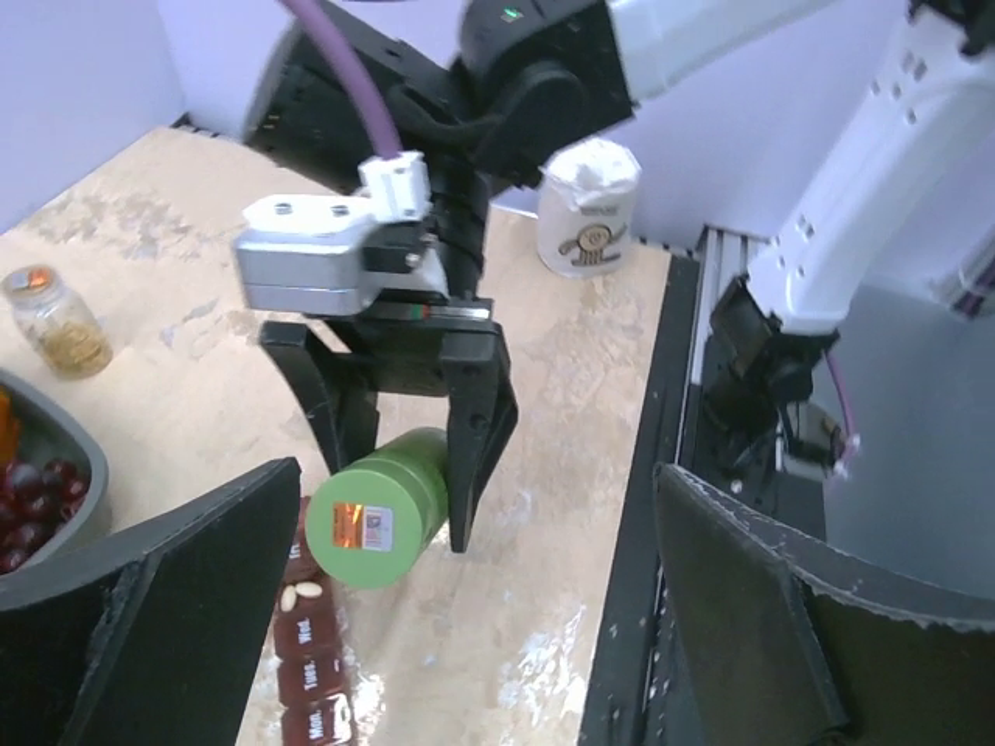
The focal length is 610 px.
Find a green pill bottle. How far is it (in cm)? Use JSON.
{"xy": [378, 512], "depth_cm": 24.1}
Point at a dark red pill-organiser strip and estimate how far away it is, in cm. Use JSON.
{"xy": [313, 676], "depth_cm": 37.7}
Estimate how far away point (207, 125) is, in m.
0.86
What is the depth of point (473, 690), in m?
0.40
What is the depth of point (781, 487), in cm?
51.6
